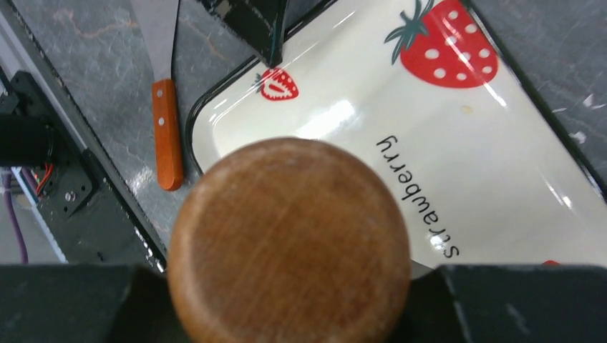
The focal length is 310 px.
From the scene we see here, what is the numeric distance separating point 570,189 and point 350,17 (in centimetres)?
20.9

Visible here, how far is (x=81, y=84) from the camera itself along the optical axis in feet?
1.22

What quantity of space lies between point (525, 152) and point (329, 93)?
0.15 meters

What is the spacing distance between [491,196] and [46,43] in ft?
1.73

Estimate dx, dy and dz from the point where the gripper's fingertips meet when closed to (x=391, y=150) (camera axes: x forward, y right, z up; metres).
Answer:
(0.102, 0.074, 0.036)

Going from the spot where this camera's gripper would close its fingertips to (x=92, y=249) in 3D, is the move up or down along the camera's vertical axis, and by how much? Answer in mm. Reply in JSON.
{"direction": "down", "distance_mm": 75}

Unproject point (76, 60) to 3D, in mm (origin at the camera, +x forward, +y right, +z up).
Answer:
(373, -275, 138)

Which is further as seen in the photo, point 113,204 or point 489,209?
point 113,204

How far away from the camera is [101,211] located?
36.0cm

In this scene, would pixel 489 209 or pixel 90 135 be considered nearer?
pixel 489 209

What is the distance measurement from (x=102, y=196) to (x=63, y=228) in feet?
0.26

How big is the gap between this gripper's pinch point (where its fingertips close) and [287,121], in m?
0.15

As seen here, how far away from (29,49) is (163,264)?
33.7 cm

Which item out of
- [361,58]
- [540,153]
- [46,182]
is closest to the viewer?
[540,153]

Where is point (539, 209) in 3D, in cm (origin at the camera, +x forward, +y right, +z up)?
(21.8, 16.9, -2.6)

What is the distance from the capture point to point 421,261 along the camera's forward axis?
0.807ft

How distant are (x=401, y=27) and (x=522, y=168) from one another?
14.1 cm

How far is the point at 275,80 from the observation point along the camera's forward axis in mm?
283

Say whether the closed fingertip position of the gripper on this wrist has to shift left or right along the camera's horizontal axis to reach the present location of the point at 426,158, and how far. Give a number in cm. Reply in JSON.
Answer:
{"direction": "right", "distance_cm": 9.9}

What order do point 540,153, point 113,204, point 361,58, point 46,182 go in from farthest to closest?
point 46,182 > point 113,204 > point 361,58 > point 540,153

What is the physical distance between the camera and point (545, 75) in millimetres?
218

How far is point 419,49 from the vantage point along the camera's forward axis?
24.2cm

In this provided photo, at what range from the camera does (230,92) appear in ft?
0.97

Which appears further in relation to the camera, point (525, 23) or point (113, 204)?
point (113, 204)

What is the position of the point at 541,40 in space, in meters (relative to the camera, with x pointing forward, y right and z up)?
(0.219, 0.171, 0.095)

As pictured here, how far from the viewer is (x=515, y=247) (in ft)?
0.73

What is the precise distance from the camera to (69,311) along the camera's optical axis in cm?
3.1
